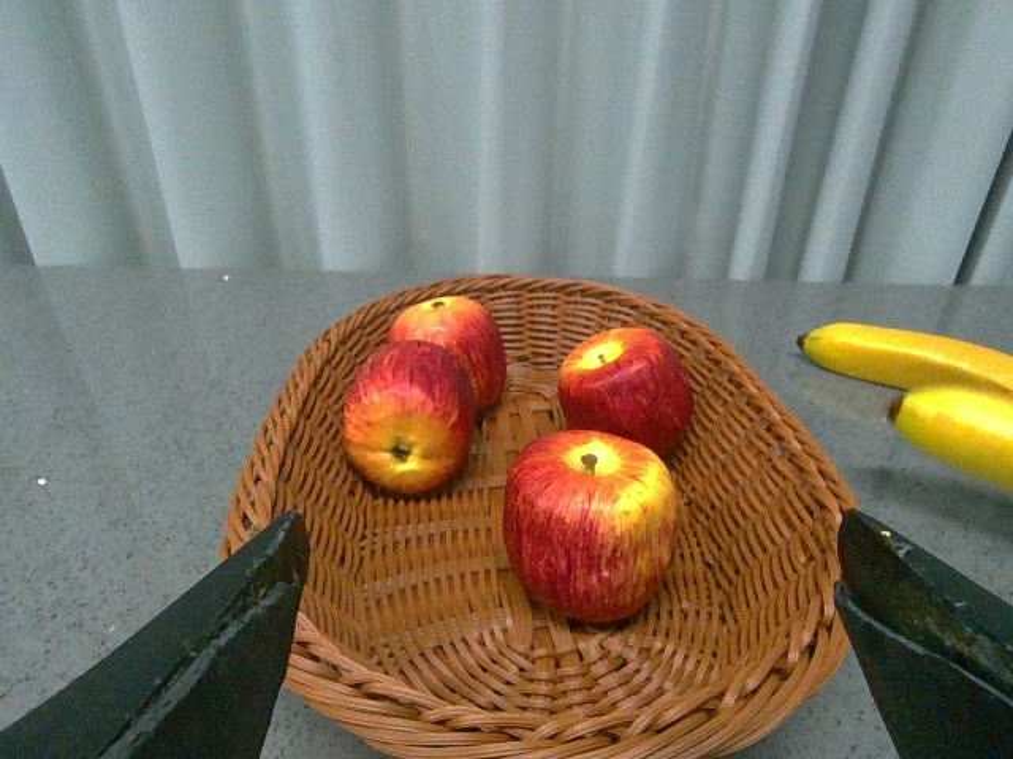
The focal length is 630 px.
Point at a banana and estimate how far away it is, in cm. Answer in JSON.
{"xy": [961, 426], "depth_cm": 31.0}
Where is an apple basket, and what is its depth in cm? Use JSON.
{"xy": [423, 649], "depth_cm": 24.0}
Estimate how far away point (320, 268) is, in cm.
66.9
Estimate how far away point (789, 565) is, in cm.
23.8
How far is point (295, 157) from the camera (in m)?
0.63
